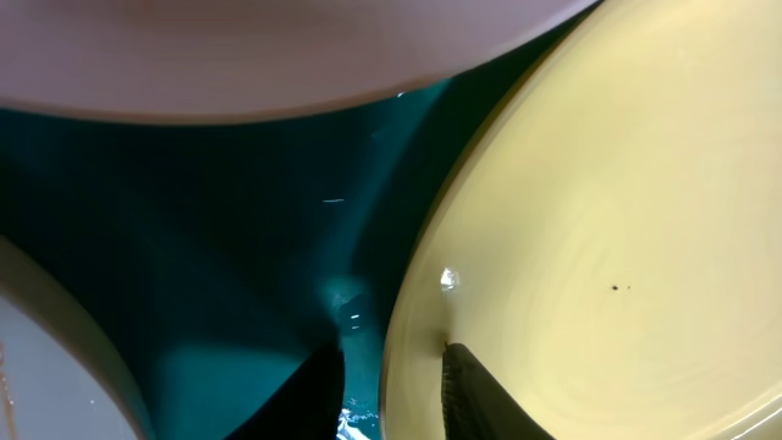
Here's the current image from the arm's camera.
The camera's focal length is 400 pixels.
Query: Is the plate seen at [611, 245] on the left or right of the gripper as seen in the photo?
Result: right
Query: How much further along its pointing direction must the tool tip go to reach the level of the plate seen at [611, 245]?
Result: 1.1cm
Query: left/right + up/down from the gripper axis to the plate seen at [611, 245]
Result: right: 5.3cm and up: 2.6cm
